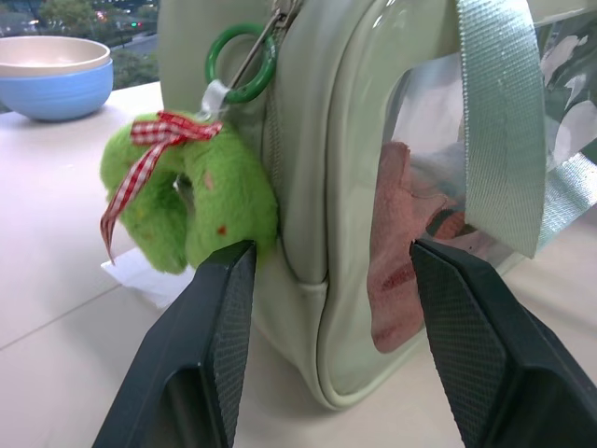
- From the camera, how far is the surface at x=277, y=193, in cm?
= 10.3
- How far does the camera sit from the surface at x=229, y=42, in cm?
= 10.5
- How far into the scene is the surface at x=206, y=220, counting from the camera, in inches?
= 4.0
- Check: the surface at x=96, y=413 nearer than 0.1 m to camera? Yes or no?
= No
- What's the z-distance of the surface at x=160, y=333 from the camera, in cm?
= 6.6
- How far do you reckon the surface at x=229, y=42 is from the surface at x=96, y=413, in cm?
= 14.6
